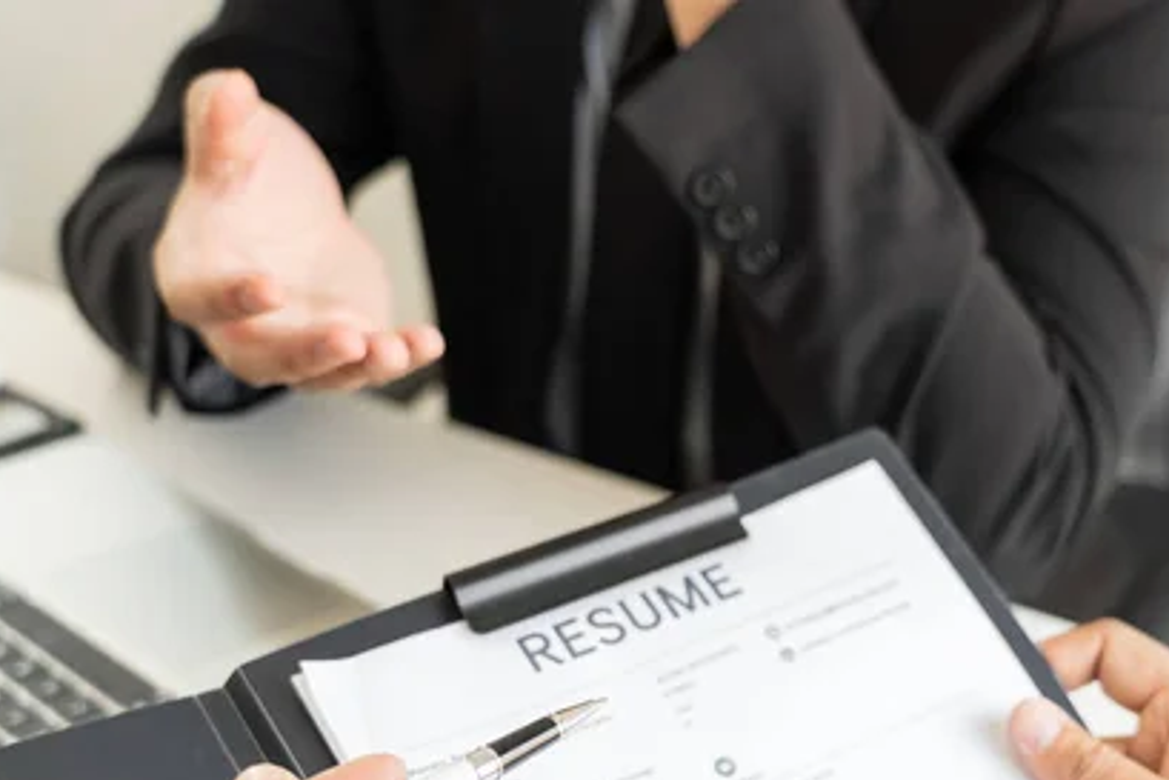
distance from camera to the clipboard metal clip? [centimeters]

83cm

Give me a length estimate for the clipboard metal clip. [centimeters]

9cm

